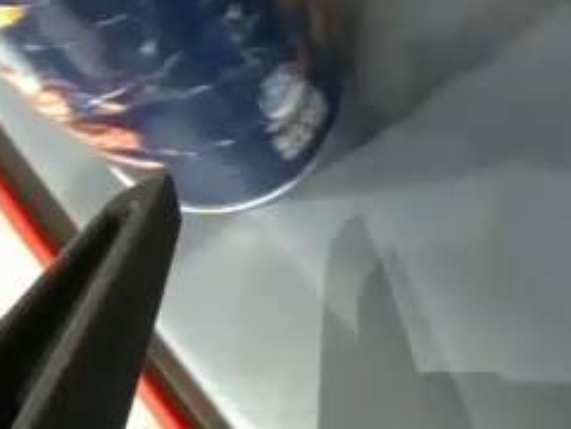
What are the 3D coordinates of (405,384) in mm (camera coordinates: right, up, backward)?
(30, -43, -191)

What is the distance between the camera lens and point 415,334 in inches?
7.66

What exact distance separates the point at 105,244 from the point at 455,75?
13.4 cm

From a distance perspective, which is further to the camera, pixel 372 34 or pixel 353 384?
pixel 372 34

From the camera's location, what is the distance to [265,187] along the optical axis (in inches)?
8.04

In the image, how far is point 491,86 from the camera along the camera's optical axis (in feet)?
0.694

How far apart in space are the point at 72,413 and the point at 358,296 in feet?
0.387

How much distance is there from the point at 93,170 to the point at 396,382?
0.328 feet

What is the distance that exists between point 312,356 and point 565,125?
0.092m

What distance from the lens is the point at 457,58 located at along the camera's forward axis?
0.710 ft

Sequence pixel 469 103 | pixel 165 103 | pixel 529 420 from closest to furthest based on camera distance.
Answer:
pixel 165 103 → pixel 529 420 → pixel 469 103

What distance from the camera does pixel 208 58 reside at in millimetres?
147

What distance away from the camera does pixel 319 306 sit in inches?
7.98

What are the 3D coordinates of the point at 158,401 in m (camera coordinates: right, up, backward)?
(-0.031, -0.048, -0.205)

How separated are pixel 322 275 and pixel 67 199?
0.238 feet

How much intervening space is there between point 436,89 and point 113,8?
0.112 m

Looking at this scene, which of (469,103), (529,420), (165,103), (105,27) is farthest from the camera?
(469,103)

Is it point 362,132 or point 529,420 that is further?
point 362,132

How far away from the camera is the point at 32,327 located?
9.6cm

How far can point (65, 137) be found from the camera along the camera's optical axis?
0.747 ft

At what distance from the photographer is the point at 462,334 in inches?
7.56

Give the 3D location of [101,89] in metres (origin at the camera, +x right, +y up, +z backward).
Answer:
(-0.032, 0.022, -0.145)
